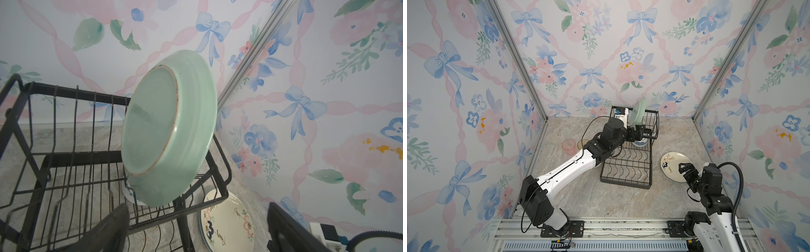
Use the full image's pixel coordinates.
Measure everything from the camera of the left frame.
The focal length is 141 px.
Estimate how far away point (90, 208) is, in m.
0.33
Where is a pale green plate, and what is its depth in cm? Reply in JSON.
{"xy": [170, 126], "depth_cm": 14.5}
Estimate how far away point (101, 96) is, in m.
0.24
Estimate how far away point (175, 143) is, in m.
0.14
